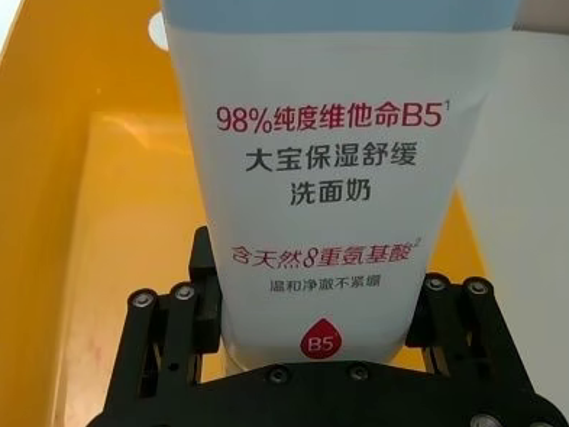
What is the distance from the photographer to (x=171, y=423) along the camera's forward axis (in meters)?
0.112

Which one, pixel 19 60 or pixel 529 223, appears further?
pixel 529 223

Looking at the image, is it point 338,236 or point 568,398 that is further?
point 568,398

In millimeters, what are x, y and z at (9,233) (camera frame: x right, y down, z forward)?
(-118, 9, 244)

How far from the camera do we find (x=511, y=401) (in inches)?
4.47

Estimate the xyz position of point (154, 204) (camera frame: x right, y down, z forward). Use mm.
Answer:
(-79, -5, 345)

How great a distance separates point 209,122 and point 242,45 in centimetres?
1.5

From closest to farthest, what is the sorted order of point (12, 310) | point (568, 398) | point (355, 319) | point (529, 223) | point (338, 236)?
point (338, 236) → point (355, 319) → point (12, 310) → point (568, 398) → point (529, 223)

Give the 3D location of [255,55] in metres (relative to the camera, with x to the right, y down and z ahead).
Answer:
(-0.004, -0.023, 0.083)

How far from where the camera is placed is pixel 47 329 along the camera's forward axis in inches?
11.13

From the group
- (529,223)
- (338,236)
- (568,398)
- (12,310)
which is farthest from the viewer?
(529,223)

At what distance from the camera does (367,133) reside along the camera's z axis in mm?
94

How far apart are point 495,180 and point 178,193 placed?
210mm

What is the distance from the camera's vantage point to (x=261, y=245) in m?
0.111

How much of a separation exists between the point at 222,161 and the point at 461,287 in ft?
0.286

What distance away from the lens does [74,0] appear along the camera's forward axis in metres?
0.282

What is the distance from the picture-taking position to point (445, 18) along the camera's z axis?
0.272 ft

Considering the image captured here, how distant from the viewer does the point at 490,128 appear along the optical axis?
410 millimetres

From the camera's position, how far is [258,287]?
12.0 centimetres

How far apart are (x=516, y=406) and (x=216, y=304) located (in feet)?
0.239

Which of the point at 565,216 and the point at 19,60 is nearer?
the point at 19,60

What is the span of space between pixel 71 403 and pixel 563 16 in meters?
0.474
